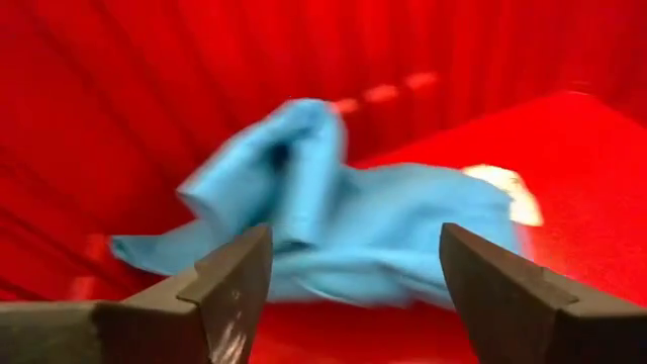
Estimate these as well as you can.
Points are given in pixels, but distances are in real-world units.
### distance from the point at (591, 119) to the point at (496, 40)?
Somewhere around 4.0 in.

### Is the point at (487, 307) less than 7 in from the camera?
Yes.

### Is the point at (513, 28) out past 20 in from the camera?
No.

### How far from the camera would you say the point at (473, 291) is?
Looks like 3.3 in.

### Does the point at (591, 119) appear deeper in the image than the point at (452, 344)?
Yes.

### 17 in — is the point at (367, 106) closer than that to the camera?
Yes.

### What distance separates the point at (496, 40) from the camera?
The camera is 9.0 in from the point at (496, 40).

